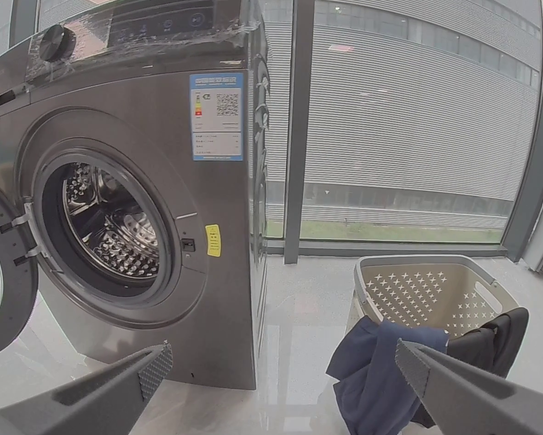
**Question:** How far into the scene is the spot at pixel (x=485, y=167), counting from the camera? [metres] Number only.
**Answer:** 1.060

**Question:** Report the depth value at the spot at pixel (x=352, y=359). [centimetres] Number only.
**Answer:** 40.6

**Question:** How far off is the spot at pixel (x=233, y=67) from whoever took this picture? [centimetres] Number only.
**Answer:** 26.0

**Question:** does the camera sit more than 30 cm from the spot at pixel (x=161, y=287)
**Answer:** Yes.

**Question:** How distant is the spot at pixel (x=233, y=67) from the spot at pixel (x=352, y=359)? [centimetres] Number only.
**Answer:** 52.1

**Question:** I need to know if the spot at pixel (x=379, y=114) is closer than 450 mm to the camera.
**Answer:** No.

